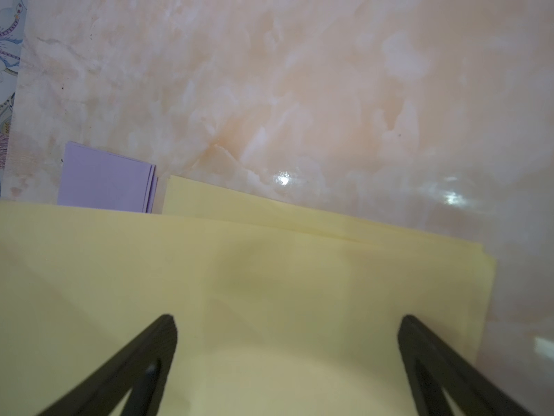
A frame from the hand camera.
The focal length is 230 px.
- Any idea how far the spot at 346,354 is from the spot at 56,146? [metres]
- 0.427 metres
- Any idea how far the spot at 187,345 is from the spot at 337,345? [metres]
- 0.107 metres
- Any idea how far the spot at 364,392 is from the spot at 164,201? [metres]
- 0.176 metres
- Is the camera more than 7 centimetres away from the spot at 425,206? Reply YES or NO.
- YES
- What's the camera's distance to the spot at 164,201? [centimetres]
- 19.1 centimetres
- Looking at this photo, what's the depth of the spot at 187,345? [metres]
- 0.164 metres
